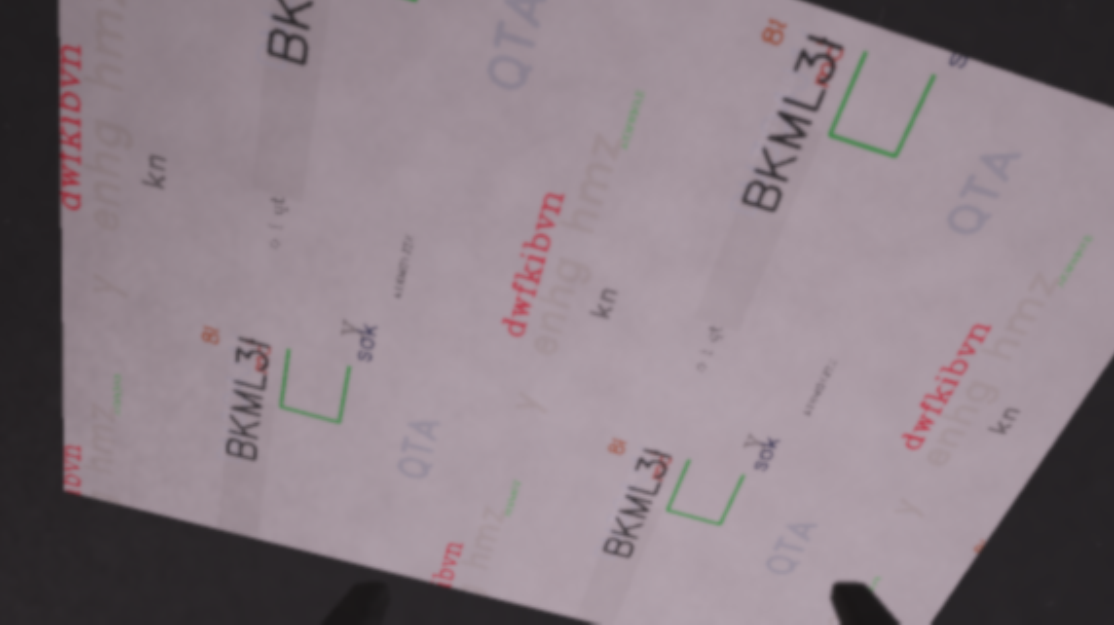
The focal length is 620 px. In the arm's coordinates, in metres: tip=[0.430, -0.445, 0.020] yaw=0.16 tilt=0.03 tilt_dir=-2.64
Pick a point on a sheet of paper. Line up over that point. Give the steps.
Sheet of paper: at (575, 265)
Where the gripper would land: (616, 317)
Offset right in the image: about -0.012 m
Offset up in the image: about 0.015 m
Image right, in the arm's axes = (cos(yaw), sin(yaw)) = (cos(0.16), sin(0.16)) = (0.987, 0.159)
Image up, in the arm's axes = (-sin(yaw), cos(yaw)) = (-0.159, 0.987)
Move = offset right * image right + offset up * image up = -0.012 * (0.987, 0.159) + 0.015 * (-0.159, 0.987) = (-0.014, 0.013) m
Target = tip + move = (0.430, -0.445) + (-0.014, 0.013) = (0.416, -0.432) m
Distance to move = sqrt((-0.014)^2 + 0.013^2) = 0.019 m
Lined up already (within 0.02 m)? 0.019 < 0.02, so yes
